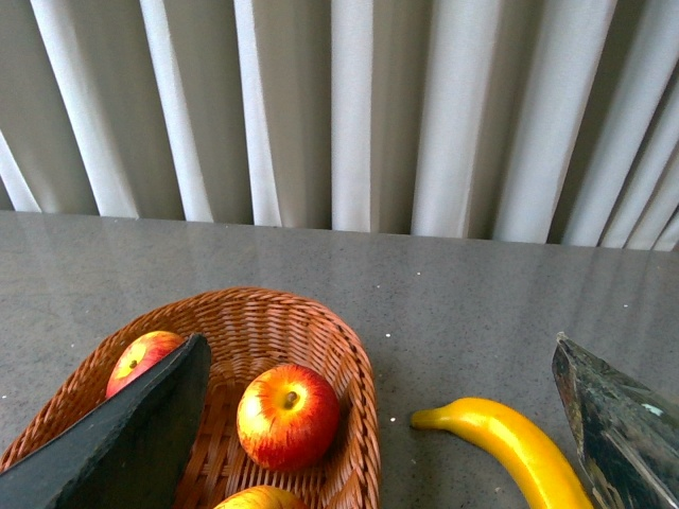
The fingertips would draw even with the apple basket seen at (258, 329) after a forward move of 25.0 centimetres.
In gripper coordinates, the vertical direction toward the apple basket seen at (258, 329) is down.
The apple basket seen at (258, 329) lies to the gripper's left.
